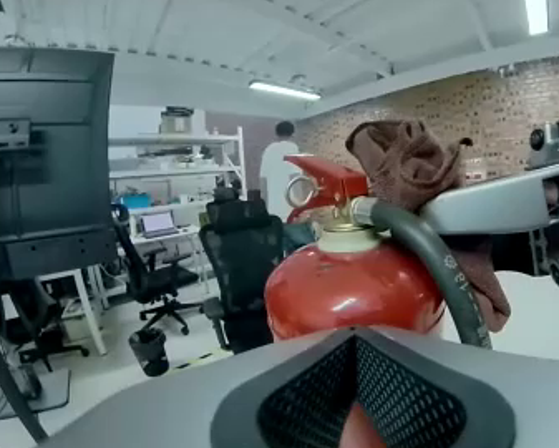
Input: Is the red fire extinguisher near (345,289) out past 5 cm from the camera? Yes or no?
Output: yes
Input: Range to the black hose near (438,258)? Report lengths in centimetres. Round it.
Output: The depth is 10 cm.
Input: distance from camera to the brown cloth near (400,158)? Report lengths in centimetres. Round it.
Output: 14 cm or so.
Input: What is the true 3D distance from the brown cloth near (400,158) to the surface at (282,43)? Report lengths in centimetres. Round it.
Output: ~323 cm
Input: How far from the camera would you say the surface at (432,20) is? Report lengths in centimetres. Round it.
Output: About 181 cm from the camera.
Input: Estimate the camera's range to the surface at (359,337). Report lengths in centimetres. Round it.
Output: Around 10 cm.
